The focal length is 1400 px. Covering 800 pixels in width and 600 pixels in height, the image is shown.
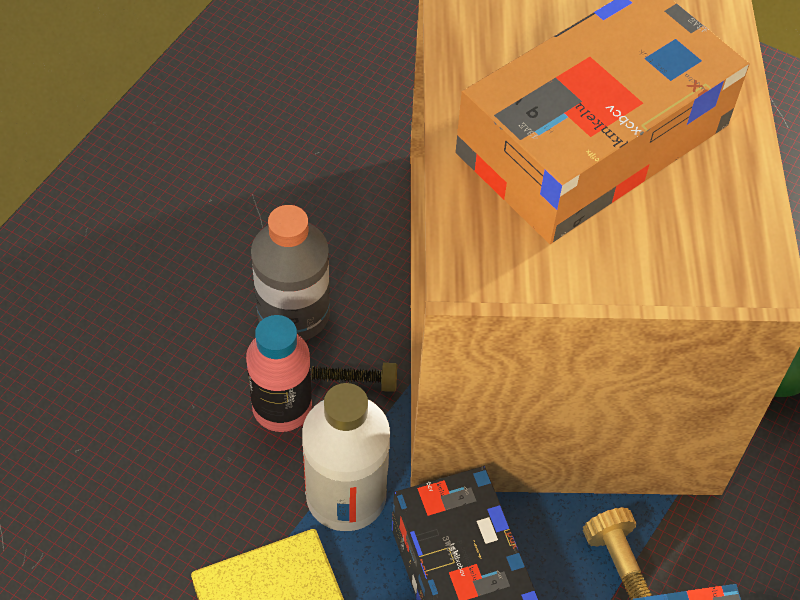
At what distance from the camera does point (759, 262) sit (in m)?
0.89

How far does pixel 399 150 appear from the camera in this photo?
1.25m

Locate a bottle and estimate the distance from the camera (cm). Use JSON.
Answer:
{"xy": [346, 459], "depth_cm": 96.1}

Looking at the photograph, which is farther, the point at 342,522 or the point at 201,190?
the point at 201,190

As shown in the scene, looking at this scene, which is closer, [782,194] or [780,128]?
[782,194]

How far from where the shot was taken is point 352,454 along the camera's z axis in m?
0.96

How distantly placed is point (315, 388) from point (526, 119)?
0.34 metres

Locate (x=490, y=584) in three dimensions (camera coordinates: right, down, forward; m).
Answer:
(0.062, 0.195, 0.959)

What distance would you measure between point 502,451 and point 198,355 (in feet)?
0.89

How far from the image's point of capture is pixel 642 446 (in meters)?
1.01

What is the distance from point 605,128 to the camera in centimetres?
86.3

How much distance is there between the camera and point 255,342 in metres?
1.03

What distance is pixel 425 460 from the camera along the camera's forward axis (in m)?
1.03

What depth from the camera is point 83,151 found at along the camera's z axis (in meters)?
1.24

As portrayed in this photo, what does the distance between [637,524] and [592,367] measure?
0.662ft

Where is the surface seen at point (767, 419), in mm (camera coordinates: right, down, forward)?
(293, 95, 1114)

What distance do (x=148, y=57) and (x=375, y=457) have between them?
155.6 centimetres

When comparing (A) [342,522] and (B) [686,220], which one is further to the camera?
(A) [342,522]
